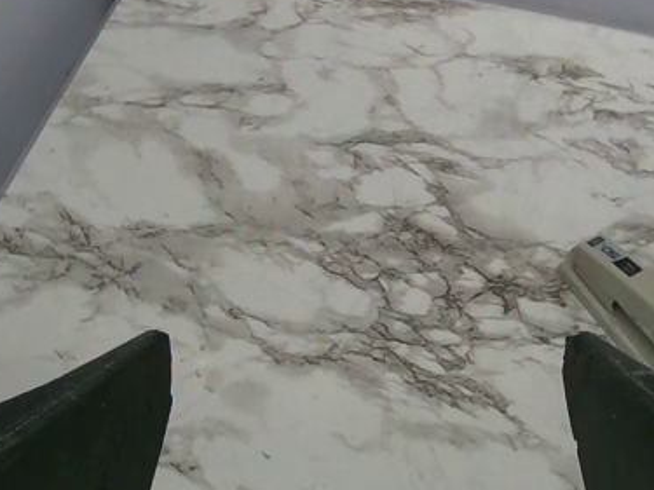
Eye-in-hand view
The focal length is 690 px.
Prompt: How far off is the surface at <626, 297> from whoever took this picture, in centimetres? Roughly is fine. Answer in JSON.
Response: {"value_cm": 42}

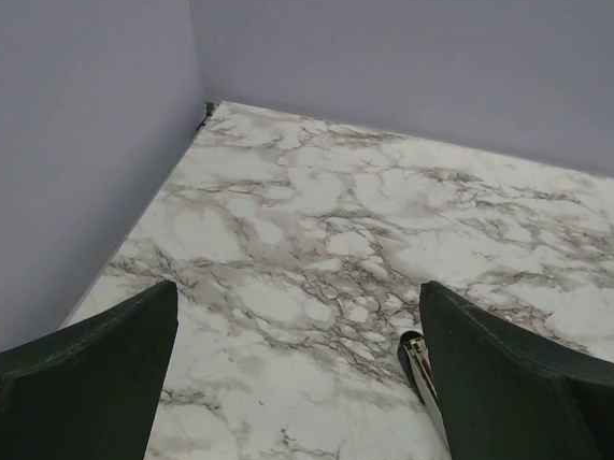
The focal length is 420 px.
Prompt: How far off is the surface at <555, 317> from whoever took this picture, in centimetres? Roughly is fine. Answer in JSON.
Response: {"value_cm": 47}

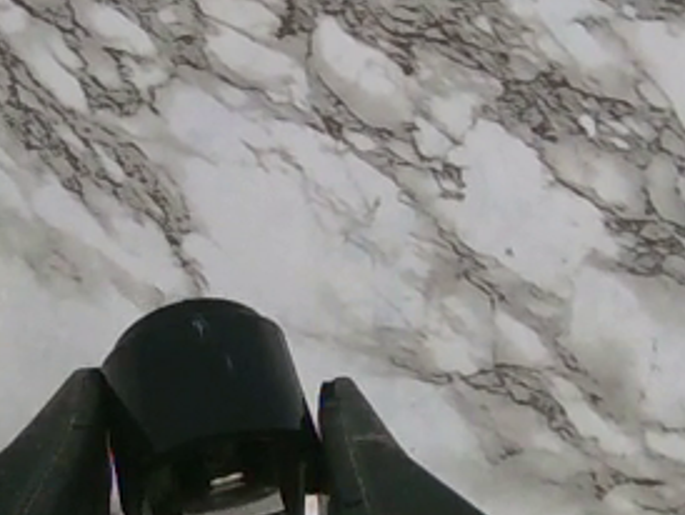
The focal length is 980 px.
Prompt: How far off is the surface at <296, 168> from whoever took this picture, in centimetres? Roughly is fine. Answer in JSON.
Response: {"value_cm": 29}

